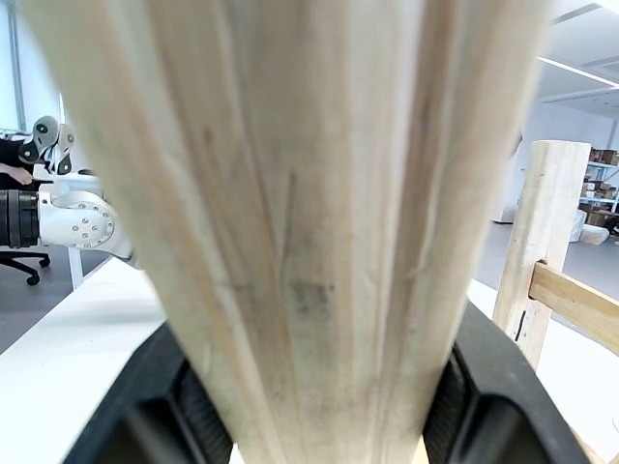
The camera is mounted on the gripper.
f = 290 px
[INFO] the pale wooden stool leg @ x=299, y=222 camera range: 1.7 inches
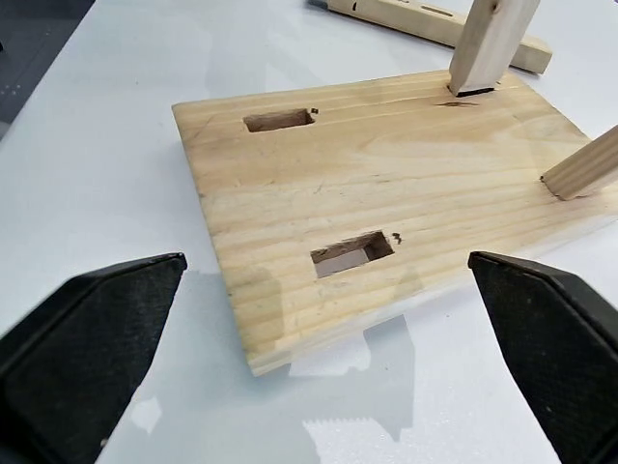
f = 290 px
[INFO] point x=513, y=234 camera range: 5.8 inches
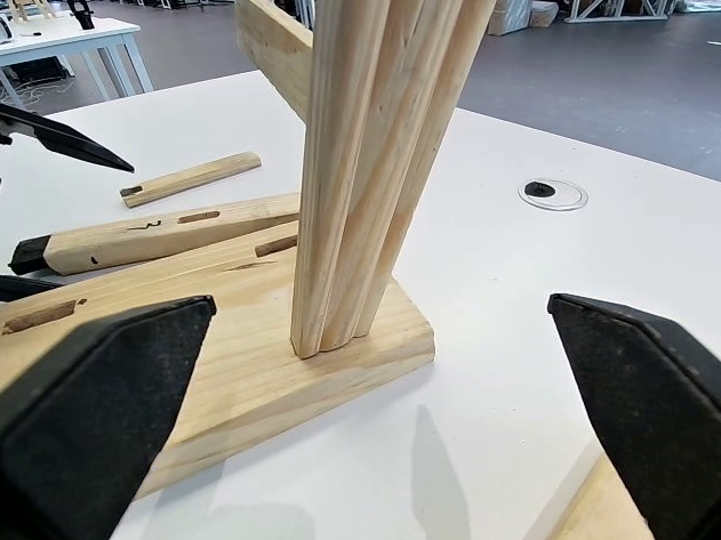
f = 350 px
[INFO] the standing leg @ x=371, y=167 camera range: 4.1 inches
